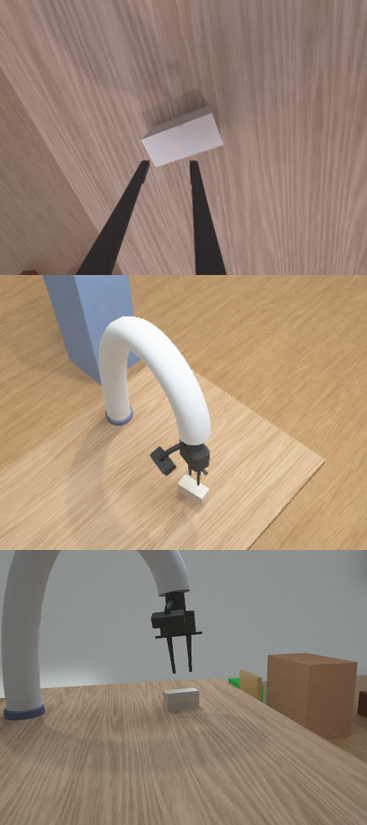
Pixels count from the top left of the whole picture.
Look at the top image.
more distant: the surface at <243, 251> or the block seen at <182, 137>: the surface at <243, 251>
measured depth of the surface at <288, 13>: 163 millimetres
the surface at <76, 238>/the surface at <209, 131> farther from lens: the surface at <76, 238>
depth of the surface at <169, 129>: 175 millimetres
depth at the surface at <1, 119>: 1322 millimetres
range to the surface at <13, 96>: 1239 millimetres
the block seen at <182, 137> to the surface at <288, 13> dist: 165 millimetres
